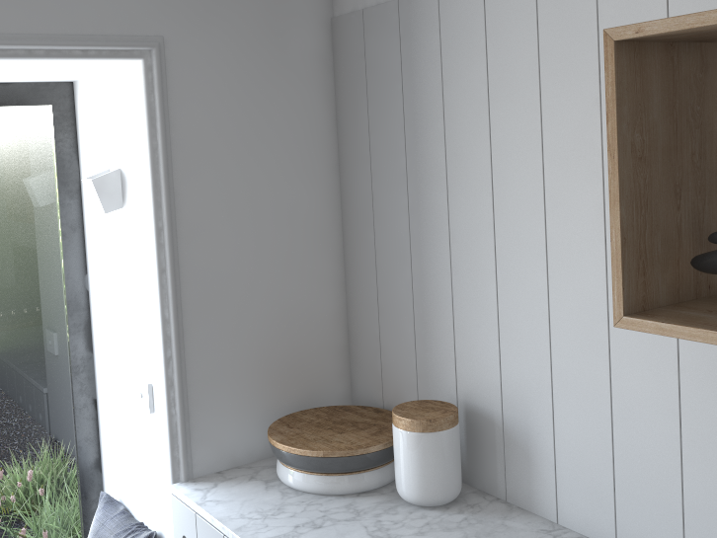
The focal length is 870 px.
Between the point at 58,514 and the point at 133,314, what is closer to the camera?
the point at 133,314

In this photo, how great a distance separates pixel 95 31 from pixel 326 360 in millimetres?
1094

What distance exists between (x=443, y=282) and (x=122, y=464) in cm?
113

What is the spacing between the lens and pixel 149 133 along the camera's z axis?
7.00ft

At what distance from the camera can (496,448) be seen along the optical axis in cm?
207

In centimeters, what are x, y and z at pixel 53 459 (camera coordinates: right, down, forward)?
(-93, 58, 267)

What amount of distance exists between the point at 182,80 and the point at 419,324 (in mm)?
865

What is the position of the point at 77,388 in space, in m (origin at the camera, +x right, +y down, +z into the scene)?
(-0.86, 0.37, 2.68)

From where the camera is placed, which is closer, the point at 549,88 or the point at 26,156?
the point at 549,88

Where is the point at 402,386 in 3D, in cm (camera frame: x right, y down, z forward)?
(11, 31, 234)

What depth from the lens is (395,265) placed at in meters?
2.30

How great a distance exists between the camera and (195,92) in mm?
2183

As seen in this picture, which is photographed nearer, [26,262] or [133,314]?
[133,314]

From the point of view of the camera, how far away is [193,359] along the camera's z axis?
2251 millimetres

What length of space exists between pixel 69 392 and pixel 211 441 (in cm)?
63

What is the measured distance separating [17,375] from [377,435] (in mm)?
1134

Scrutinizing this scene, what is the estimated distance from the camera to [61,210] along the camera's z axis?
8.51 ft

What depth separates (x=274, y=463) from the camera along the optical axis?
7.76 feet

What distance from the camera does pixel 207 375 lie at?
2.28 m

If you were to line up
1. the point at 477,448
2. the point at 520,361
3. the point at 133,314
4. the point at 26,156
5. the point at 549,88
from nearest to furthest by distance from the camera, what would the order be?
the point at 549,88
the point at 520,361
the point at 477,448
the point at 133,314
the point at 26,156

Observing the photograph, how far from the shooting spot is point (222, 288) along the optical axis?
2.28 meters

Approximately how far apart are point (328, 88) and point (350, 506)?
1.11m

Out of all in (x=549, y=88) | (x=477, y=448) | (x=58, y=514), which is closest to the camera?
(x=549, y=88)
